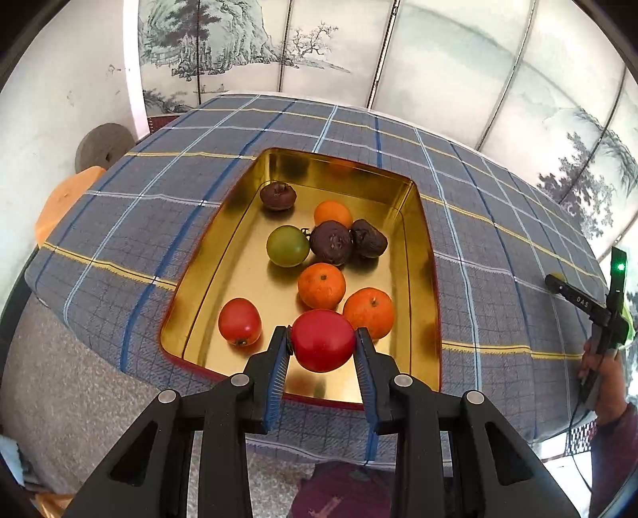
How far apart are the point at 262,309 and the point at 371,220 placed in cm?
15.8

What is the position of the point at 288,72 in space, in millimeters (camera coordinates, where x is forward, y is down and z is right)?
(861, -915, -144)

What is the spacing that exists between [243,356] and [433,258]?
165 mm

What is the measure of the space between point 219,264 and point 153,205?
0.447 ft

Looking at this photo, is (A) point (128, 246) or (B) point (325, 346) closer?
(B) point (325, 346)

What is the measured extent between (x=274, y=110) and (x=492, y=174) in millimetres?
533

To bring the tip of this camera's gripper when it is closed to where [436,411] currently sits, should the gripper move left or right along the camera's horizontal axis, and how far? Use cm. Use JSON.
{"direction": "right", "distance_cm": 3.5}

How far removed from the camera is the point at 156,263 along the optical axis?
198 millimetres

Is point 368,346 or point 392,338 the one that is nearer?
point 368,346

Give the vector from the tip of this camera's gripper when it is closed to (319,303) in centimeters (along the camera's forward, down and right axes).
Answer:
(5.0, -1.0, 0.0)

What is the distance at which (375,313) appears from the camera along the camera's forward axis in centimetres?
16.7

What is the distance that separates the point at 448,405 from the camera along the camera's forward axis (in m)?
0.063

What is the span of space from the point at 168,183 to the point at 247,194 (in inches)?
5.48

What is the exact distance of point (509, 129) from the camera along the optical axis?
642 mm

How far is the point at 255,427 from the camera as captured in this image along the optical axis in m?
0.061

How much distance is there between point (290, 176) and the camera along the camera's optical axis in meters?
0.274

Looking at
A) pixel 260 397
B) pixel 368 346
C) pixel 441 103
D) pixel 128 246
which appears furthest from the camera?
pixel 441 103

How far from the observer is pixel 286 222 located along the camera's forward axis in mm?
249

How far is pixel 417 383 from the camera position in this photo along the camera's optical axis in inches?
2.80

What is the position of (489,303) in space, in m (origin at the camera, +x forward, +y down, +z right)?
(0.228, 0.038, 0.192)

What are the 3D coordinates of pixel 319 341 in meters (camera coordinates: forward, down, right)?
(0.101, 0.031, 0.000)

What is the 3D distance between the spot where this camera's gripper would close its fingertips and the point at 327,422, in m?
0.074

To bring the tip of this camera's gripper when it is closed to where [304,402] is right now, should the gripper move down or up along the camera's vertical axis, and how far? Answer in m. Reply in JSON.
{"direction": "down", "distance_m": 0.036}

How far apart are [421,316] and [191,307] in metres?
0.177

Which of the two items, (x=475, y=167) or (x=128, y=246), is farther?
(x=475, y=167)

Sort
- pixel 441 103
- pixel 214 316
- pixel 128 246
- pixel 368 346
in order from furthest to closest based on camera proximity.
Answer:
pixel 441 103 → pixel 128 246 → pixel 214 316 → pixel 368 346

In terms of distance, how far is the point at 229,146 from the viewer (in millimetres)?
331
